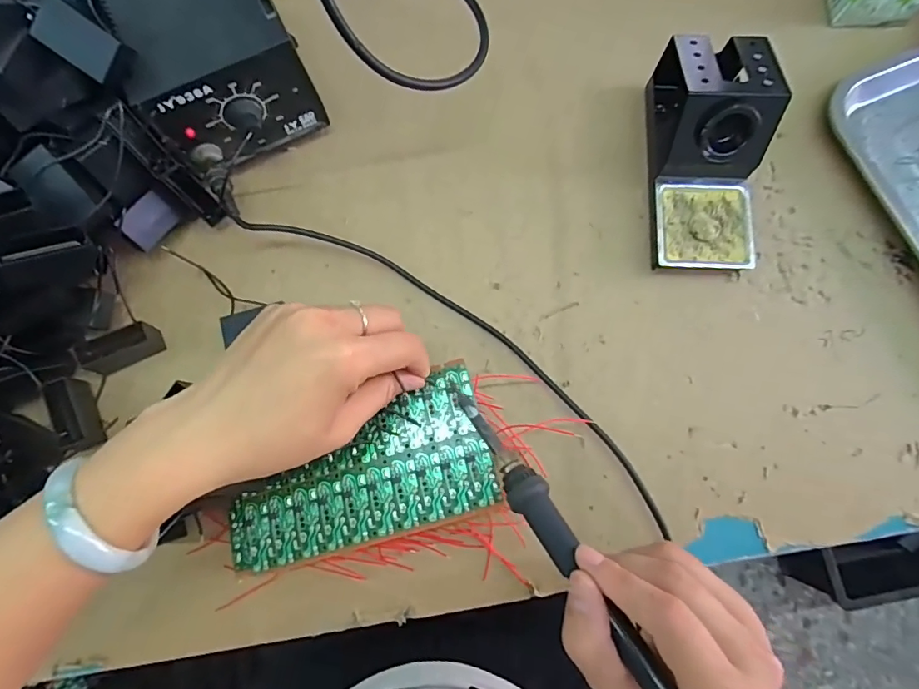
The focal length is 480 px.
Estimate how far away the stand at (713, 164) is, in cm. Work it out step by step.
Endpoints: (734, 35), (729, 270)
Real size ≈ 17.2 cm
Size in pixels = √((734 - 729)² + (270 - 35)²) = 235 px
Distance from the camera = focal length · real size / size in pixels = 480 · 17.2 / 235 = 35.1 cm
